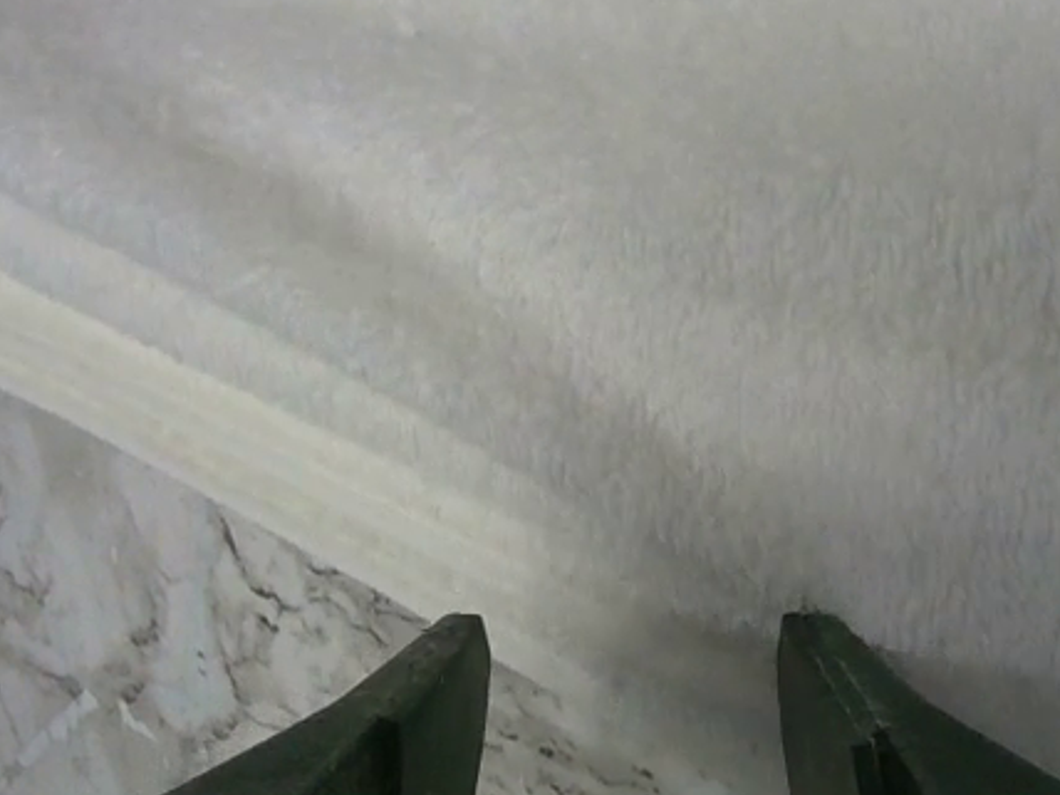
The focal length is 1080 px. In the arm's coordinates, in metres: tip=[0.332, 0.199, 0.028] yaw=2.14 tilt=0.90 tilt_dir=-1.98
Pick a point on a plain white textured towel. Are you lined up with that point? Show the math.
Plain white textured towel: at (1053, 283)
Where the gripper would land, going straight down: (701, 609)
Gap right in the image: about 0.050 m
Gap up in the image: about 0.046 m
Image right, in the arm's axes = (cos(yaw), sin(yaw)) = (cos(2.14), sin(2.14)) = (-0.539, 0.842)
Image up, in the arm's axes = (-sin(yaw), cos(yaw)) = (-0.842, -0.539)
Move = gap right * image right + gap up * image up = 0.050 * (-0.539, 0.842) + 0.046 * (-0.842, -0.539) = (-0.066, 0.017) m
Goal = tip + move = (0.332, 0.199) + (-0.066, 0.017) = (0.266, 0.216) m
Distance to move = sqrt((-0.066)^2 + 0.017^2) = 0.068 m
Lined up (within 0.02 m)? 0.068 >= 0.02, so no
